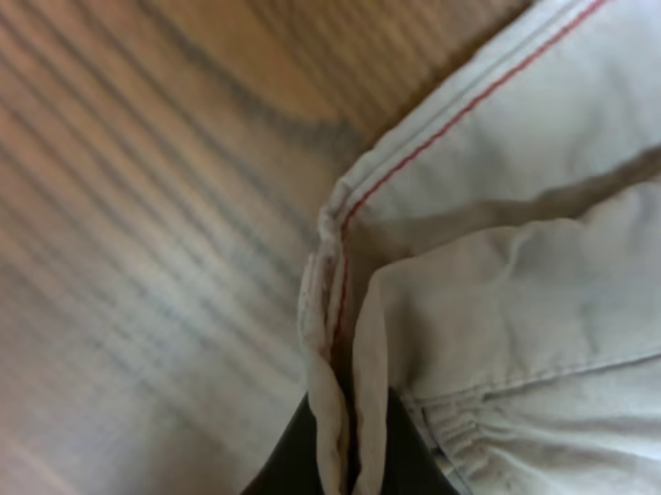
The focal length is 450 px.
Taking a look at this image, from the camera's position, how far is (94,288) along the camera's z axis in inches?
4.29

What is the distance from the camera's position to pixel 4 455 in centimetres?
12.6

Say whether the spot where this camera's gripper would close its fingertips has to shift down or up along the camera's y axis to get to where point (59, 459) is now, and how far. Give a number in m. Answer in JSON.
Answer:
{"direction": "down", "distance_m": 0.024}

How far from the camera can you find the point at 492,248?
9.9 cm

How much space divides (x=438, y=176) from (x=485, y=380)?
5.0 cm

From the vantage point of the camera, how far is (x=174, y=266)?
0.105 metres

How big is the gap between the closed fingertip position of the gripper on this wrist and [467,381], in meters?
0.031

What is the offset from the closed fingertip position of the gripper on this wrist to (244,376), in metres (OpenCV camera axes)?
(-0.025, -0.002, 0.016)

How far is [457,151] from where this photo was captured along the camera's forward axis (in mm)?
94

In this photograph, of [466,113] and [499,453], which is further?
[499,453]

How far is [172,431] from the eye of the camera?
11.8 cm

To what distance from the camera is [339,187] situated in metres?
0.096

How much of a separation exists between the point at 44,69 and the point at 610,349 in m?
0.141

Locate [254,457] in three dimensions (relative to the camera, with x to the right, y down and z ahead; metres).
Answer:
(-0.020, 0.055, 0.118)

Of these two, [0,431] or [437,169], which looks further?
[0,431]

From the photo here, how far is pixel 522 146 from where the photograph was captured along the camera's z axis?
3.69 inches

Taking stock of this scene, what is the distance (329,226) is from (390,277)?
0.71 inches

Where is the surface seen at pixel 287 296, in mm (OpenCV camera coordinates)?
(-10, 11, 104)

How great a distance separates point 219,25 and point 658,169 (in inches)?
3.87

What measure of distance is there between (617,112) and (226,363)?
0.106 metres

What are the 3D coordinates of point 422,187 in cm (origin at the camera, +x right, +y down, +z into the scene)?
(2.0, -1.3, 9.6)

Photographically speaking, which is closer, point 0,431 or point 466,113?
point 466,113

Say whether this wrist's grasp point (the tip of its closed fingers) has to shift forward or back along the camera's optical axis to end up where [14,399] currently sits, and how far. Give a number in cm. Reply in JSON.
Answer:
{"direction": "forward", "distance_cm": 2.5}

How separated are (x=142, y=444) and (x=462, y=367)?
0.086 meters

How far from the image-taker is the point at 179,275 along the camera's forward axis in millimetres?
106
